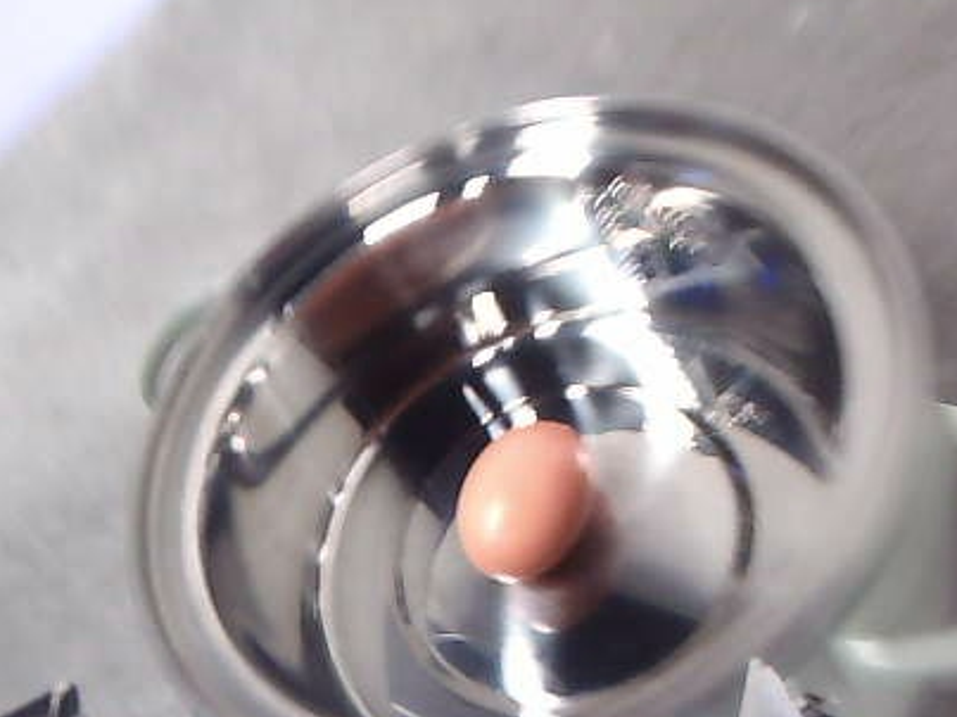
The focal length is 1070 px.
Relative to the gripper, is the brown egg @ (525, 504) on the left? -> No.
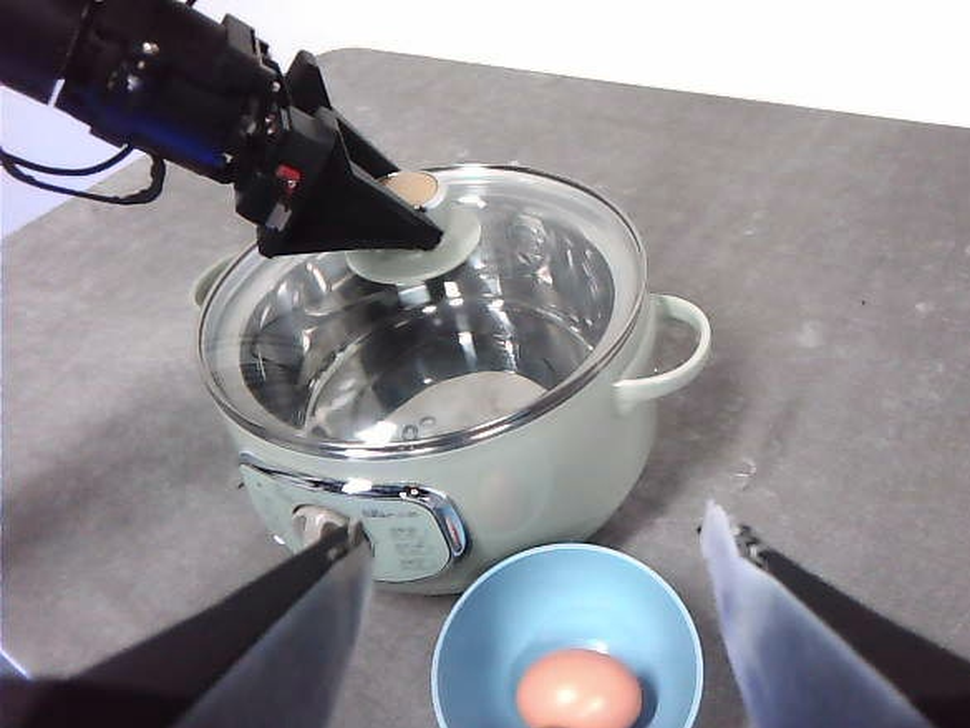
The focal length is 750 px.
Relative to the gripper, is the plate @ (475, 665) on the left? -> Yes.
